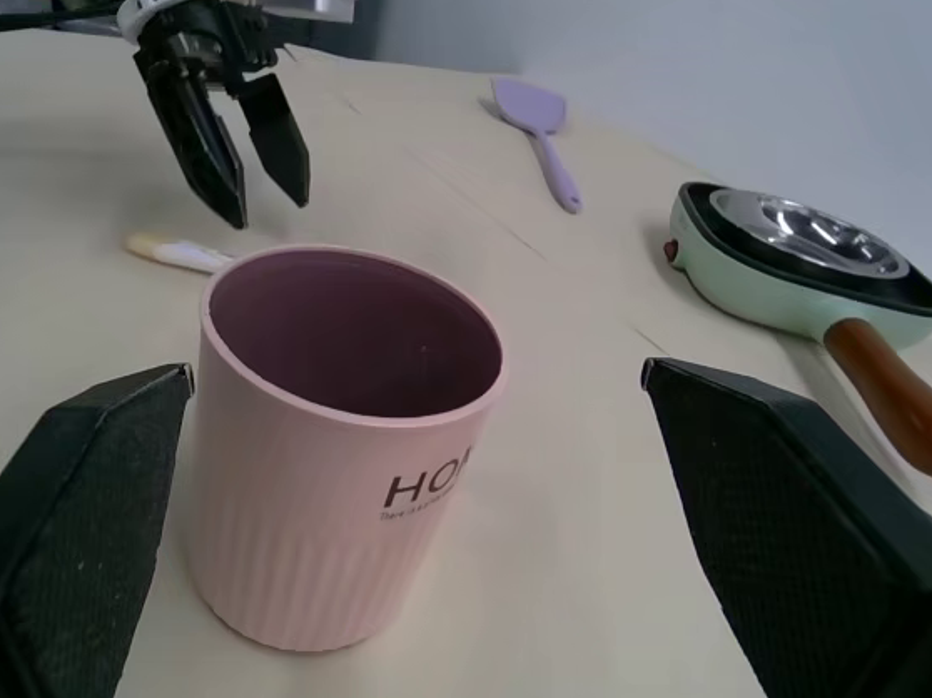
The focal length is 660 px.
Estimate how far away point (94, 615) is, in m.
0.067
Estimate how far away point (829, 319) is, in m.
0.423
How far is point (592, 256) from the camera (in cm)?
48.9
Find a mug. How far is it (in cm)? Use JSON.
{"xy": [344, 448], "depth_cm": 14.8}
